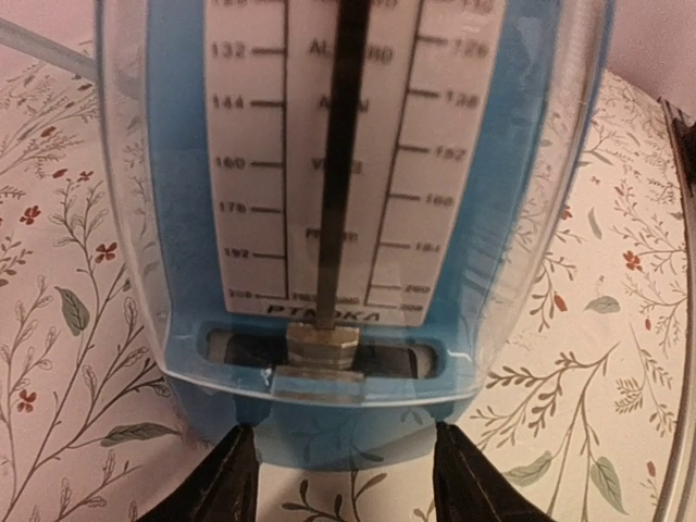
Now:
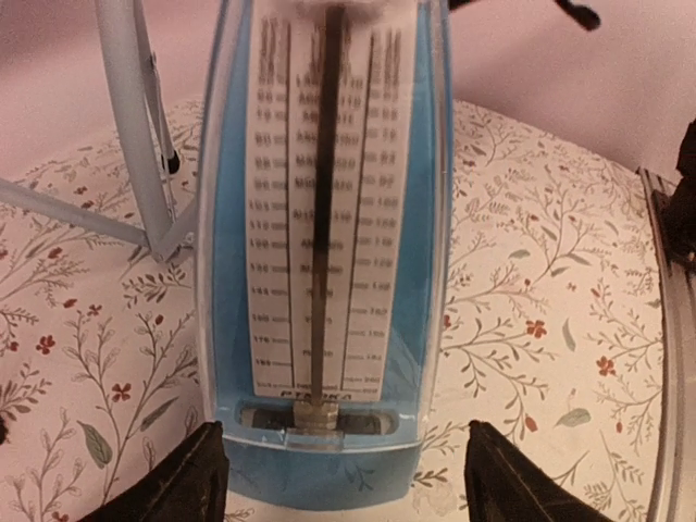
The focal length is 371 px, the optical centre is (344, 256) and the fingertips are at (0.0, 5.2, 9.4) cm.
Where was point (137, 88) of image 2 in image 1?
out of view
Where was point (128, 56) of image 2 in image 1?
out of view
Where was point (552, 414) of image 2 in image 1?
[582, 297]
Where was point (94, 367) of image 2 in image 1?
[79, 230]
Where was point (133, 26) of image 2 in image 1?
out of view
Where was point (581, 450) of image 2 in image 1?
[612, 340]
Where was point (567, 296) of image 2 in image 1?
[591, 187]
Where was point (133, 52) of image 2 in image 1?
out of view
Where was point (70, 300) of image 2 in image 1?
[60, 171]
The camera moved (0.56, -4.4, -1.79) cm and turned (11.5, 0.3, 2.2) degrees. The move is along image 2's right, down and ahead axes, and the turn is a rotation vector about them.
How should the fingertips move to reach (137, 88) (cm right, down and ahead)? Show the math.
In image 1: out of view, so can't triangulate
Estimated depth ≈ 15.7 cm
Right of the camera ≈ -10.6 cm
Down from the camera ≈ -8.6 cm
Offset = (right, down, depth) - fingertips = (-10.6, -8.6, 15.7) - (0.0, 5.2, 9.4) = (-10.6, -13.8, 6.3) cm
If I closed now, would that point be between the fingertips? no
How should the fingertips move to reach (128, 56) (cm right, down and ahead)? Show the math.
In image 1: out of view, so can't triangulate
Estimated depth ≈ 14.3 cm
Right of the camera ≈ -10.6 cm
Down from the camera ≈ -9.8 cm
Offset = (right, down, depth) - fingertips = (-10.6, -9.8, 14.3) - (0.0, 5.2, 9.4) = (-10.6, -15.0, 4.9) cm
If I closed now, would that point be between the fingertips? no
